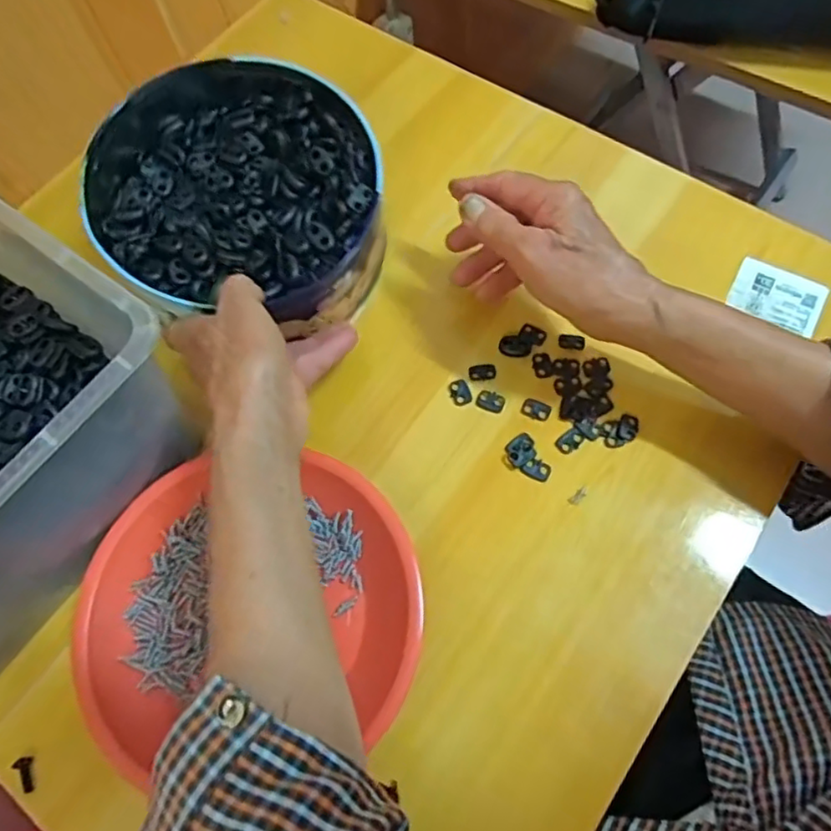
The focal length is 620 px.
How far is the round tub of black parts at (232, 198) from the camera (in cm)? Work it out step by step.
Opposite edges: (80, 198), (381, 198)
Real span ≈ 20.8 cm
Apparent span = 381 - 80 = 301 px
Depth = focal length × real span / apparent span = 620 × 20.8 / 301 = 42.8 cm
